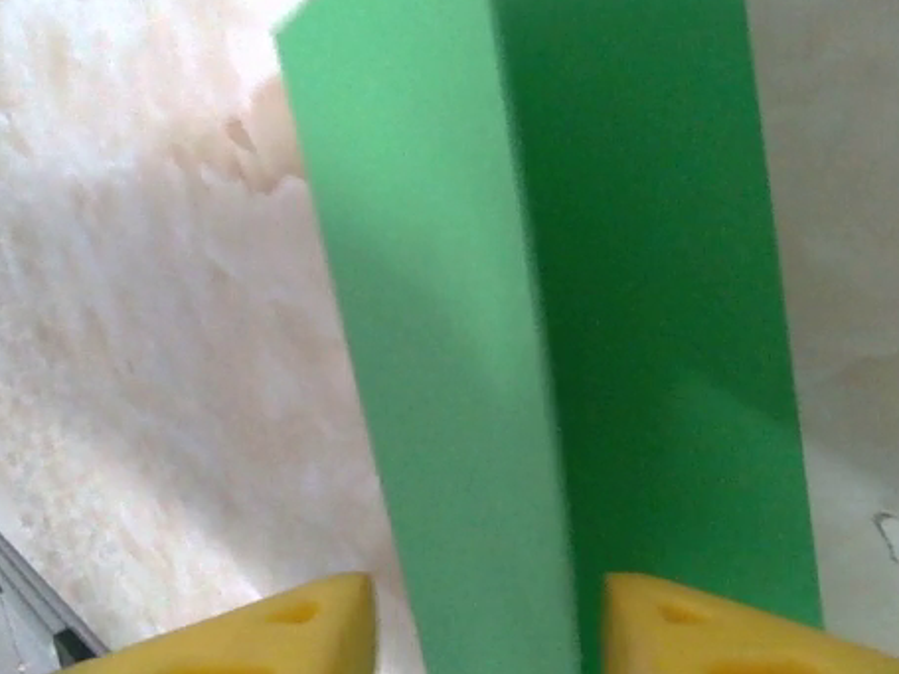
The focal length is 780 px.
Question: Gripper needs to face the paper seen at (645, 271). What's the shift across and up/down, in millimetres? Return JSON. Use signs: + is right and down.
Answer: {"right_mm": 25, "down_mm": -25}

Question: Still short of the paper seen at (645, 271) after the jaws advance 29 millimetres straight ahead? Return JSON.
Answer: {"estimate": true}

